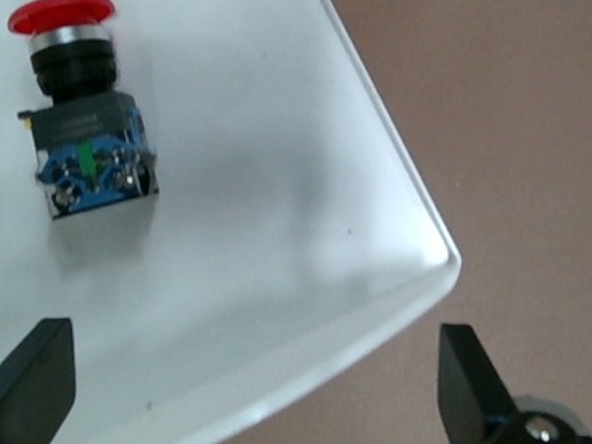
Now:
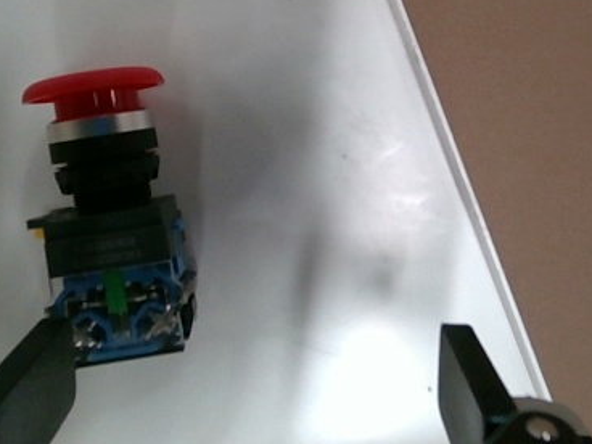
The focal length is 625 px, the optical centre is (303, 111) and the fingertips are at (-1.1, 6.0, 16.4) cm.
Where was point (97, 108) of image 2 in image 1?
[61, 23]
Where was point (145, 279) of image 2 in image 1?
[107, 146]
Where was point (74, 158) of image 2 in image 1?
[48, 62]
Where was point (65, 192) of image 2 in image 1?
[44, 90]
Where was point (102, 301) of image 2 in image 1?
[77, 167]
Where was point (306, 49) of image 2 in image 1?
out of view
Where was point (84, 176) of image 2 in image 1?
[56, 74]
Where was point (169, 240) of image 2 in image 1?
[124, 116]
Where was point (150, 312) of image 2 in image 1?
[113, 171]
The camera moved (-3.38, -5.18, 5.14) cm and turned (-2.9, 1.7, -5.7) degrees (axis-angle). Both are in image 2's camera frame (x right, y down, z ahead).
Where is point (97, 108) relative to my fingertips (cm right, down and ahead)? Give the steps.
In image 1: (61, 23)
Lens distortion: small
Without the rotation = (61, 23) rotated by (2.9, -1.7, 5.7) degrees = (49, -36)
Shift in y = -36 - 108 = -144 px
Pixels from centre = -36 - 111 = -147 px
Depth = (focal length * move down - pixels from centre * move ahead) / shift = (625 * (-5.18) - (-147) * 5.14) / (-144) = (-3237.5 - (-755.58)) / (-144) = -2481.92 / (-144) = 17.2 cm
Right of the camera = (x - centre x) * depth / focal length = (97 - 303) * 17.2 / 625 = -5.7 cm
Down from the camera = (y - centre y) * depth / focal length = (108 - 111) * 17.2 / 625 = -0.1 cm
From the fingertips = (right, down, depth) - fingertips = (-5.7, -0.1, 17.2) - (-1.1, 6.0, 16.4) = (-4.6, -6.1, 0.8) cm
Would the fingertips close on that exact spot? no
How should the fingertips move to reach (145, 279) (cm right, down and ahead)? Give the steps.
In image 1: (107, 146)
Lens distortion: small
Without the rotation = (107, 146) rotated by (2.9, -1.7, 5.7) degrees = (86, 94)
Shift in y = 94 - 279 = -185 px
Pixels from centre = 94 - 111 = -17 px
Depth = (focal length * move down - pixels from centre * move ahead) / shift = (625 * (-5.18) - (-17) * 5.14) / (-185) = (-3237.5 - (-87.38)) / (-185) = -3150.12 / (-185) = 17.0 cm
Right of the camera = (x - centre x) * depth / focal length = (145 - 303) * 17.0 / 625 = -4.3 cm
Down from the camera = (y - centre y) * depth / focal length = (279 - 111) * 17.0 / 625 = 4.6 cm
From the fingertips = (right, down, depth) - fingertips = (-4.3, 4.6, 17.0) - (-1.1, 6.0, 16.4) = (-3.2, -1.4, 0.6) cm
Would the fingertips close on that exact spot? maybe
